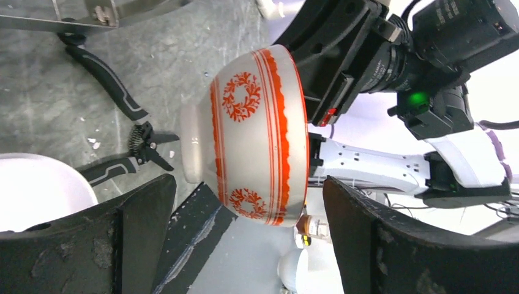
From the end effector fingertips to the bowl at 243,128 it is 3.8cm.
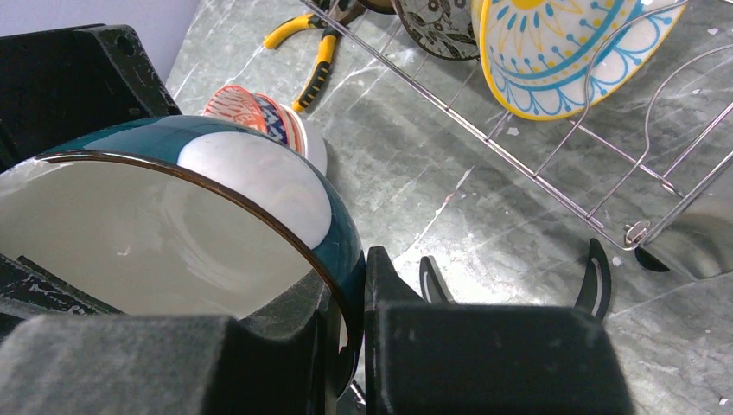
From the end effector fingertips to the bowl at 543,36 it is 15.1cm.
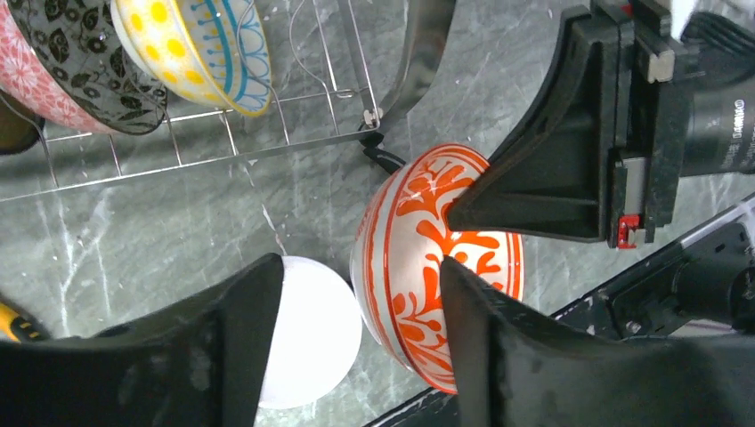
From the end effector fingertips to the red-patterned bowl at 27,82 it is 18.1cm.
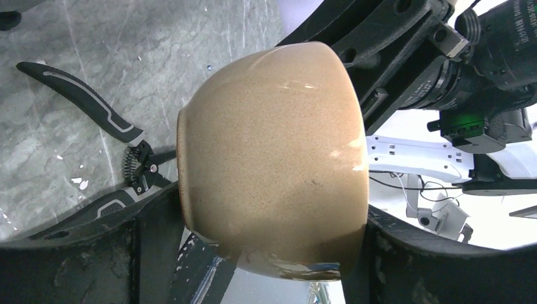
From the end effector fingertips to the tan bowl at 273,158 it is 6.5cm.
